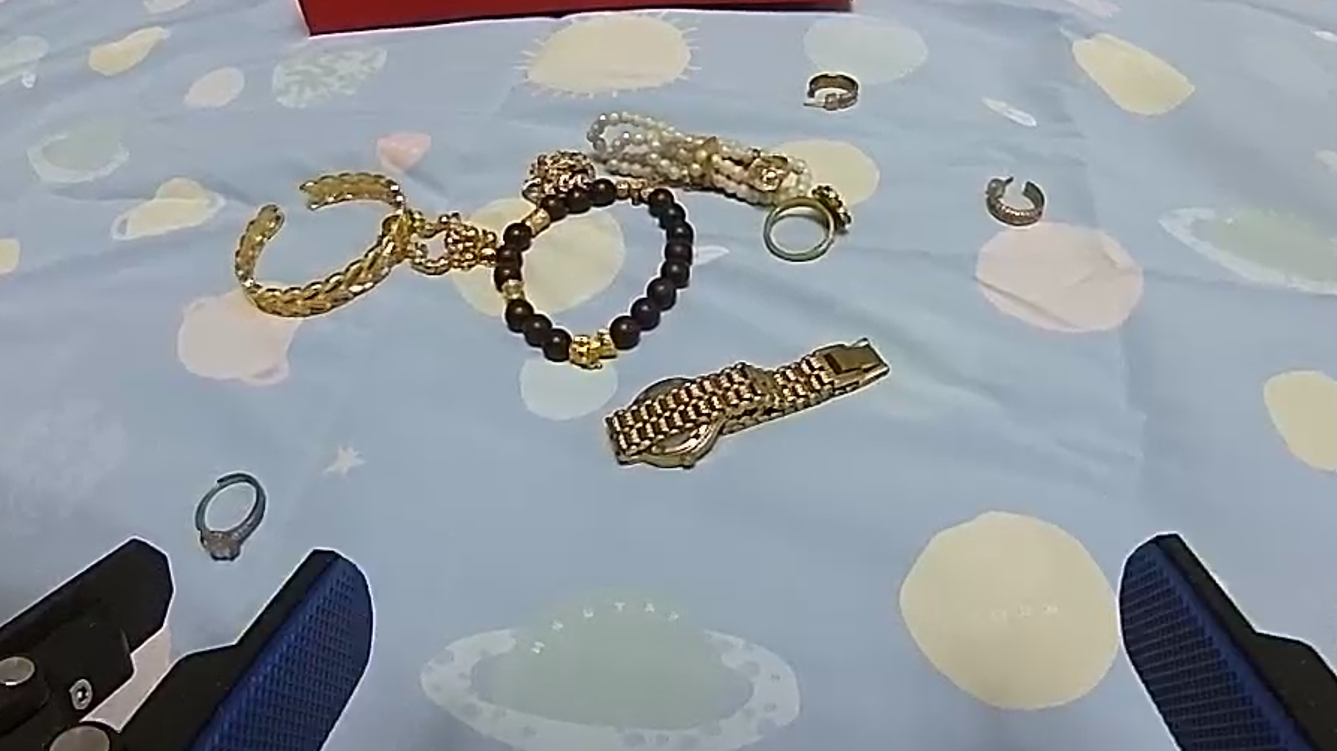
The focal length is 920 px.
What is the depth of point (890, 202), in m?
0.27
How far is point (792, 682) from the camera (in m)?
0.17
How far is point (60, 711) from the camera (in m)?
0.10
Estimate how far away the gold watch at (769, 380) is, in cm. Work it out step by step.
Actual size ≈ 6.9 cm
Edge pixels: (614, 452), (861, 339)
Apparent size = sqrt((861 - 614)^2 + (452 - 339)^2) = 272 px
Depth = focal length * actual size / apparent size = 920 * 6.9 / 272 = 23.3 cm
